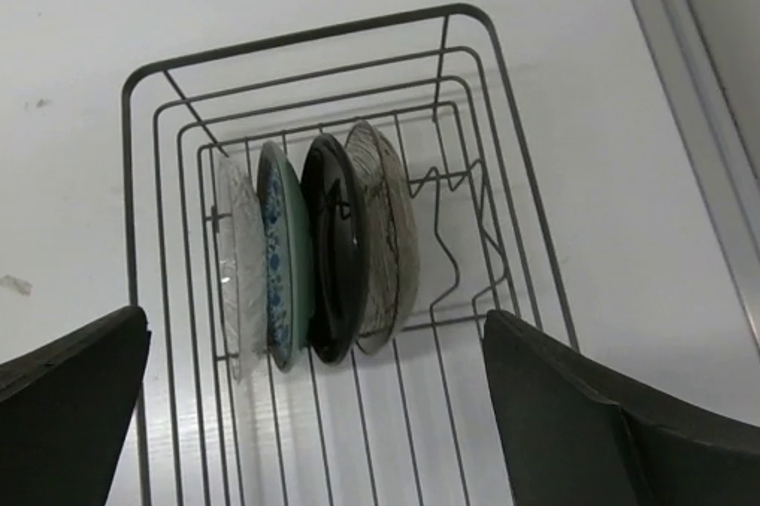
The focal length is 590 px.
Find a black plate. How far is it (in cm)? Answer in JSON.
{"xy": [330, 187], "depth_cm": 34.9}
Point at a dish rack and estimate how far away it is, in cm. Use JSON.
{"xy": [314, 485], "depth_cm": 41.6}
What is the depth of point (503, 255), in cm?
44.0
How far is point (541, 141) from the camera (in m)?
0.462
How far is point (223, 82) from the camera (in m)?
0.510
